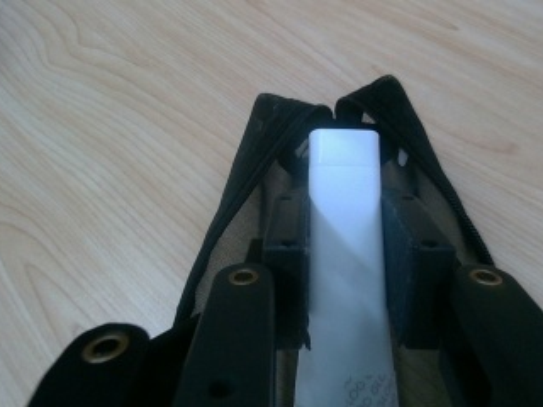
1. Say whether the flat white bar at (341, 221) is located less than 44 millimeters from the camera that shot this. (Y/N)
N
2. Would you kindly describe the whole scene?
A long white object with some faint printing near the bottom of the view sits between the black jaws of a gripper. The gripper has dark, tapering fingers and several brass-coloured round fittings. Behind it is a light wood-grain surface with nothing else visible on it.
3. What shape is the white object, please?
Long, narrow and rectangular
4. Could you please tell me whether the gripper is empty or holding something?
Holding something
